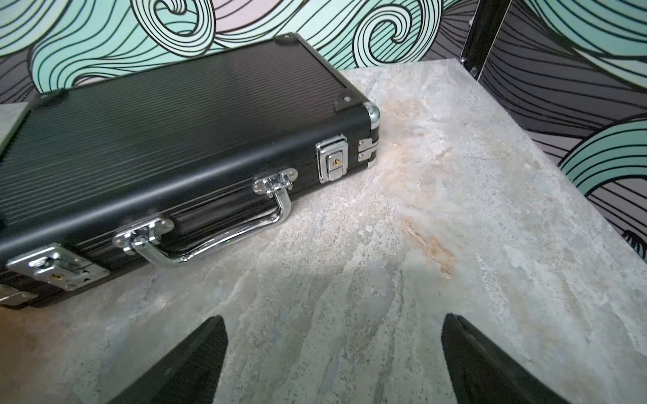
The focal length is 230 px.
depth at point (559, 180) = 22 cm
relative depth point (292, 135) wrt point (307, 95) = -3 cm
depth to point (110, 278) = 17 cm
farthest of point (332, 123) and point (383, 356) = Point (332, 123)
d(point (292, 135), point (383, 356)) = 15 cm
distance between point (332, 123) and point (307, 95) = 5 cm
